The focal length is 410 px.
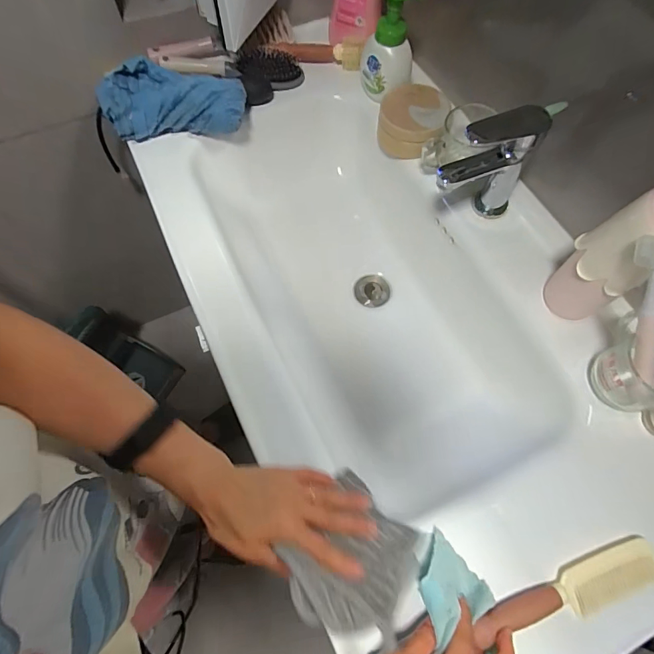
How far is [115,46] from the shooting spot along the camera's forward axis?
0.633m

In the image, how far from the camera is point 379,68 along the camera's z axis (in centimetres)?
62.6

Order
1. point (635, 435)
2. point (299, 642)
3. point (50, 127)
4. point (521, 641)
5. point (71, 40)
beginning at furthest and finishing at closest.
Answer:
point (299, 642)
point (50, 127)
point (71, 40)
point (635, 435)
point (521, 641)

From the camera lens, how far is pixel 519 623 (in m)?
0.382

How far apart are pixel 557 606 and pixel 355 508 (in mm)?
209

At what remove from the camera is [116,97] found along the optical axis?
62.4 cm

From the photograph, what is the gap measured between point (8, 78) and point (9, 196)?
0.269 meters

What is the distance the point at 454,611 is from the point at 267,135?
0.691m

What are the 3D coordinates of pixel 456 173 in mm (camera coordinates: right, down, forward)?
(157, -186, 491)

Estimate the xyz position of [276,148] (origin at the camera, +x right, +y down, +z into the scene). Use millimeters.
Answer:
(-86, -305, 688)

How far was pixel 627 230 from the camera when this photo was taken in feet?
1.309

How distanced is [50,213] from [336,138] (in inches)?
26.23

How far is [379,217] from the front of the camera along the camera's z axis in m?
0.686

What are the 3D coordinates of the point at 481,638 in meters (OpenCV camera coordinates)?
(0.141, 0.283, 0.374)

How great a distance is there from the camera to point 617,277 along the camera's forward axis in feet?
1.383

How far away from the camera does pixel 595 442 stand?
0.470 meters

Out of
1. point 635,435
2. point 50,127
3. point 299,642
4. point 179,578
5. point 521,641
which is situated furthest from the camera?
point 299,642

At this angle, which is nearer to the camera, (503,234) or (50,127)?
(503,234)

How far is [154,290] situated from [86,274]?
173 millimetres

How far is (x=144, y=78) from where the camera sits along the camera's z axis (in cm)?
59.8

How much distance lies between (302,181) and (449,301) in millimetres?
322

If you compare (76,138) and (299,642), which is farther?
(299,642)

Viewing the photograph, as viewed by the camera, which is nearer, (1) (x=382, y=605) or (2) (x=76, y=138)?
(1) (x=382, y=605)
